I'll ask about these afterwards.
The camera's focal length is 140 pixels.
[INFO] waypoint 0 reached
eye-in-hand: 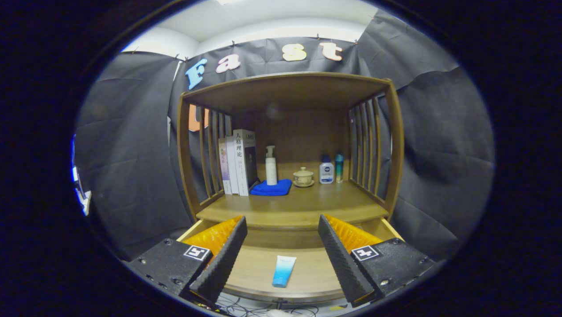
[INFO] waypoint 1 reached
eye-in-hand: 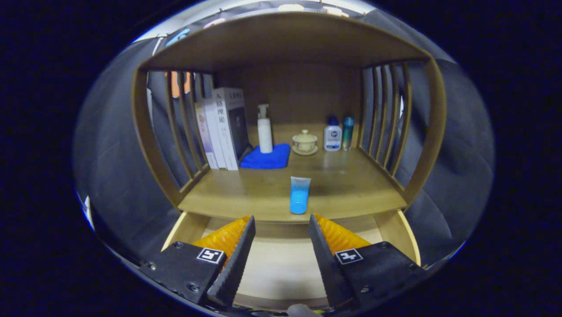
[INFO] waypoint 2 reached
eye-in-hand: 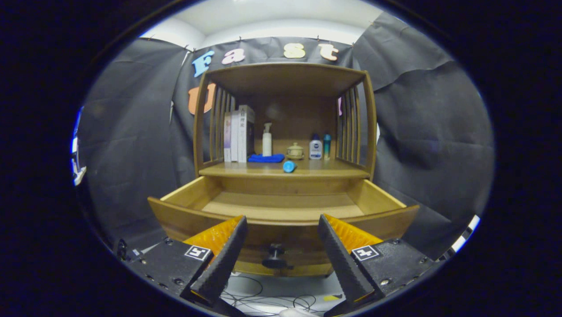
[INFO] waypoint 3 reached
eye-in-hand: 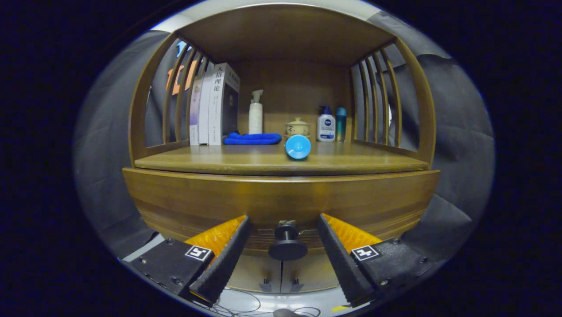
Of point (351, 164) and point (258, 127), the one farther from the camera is point (258, 127).
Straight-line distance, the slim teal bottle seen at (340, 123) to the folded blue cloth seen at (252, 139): 32.1 centimetres.
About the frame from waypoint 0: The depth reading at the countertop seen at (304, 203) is 42.0 centimetres.
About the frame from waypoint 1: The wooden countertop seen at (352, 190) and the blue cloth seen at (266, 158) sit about 26.8 centimetres from each other.
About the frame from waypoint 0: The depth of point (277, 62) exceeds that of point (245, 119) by 25.0 centimetres.
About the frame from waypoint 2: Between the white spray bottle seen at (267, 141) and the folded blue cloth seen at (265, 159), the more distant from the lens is the white spray bottle.
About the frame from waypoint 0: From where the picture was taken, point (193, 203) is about 33.4 centimetres away.
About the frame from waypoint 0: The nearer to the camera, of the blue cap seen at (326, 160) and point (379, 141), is point (379, 141).
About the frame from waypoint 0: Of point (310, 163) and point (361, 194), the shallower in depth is point (361, 194).
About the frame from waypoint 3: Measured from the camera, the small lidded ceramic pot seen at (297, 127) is 41.1 centimetres away.
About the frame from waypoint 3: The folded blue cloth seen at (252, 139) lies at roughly 35.4 centimetres from the camera.
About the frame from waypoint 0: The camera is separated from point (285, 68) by 88.4 centimetres.
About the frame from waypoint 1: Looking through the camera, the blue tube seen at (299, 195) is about 25.3 centimetres away.
